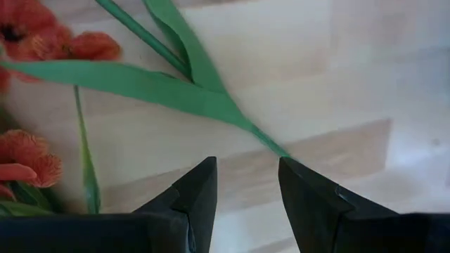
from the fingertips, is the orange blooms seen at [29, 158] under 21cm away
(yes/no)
Yes.
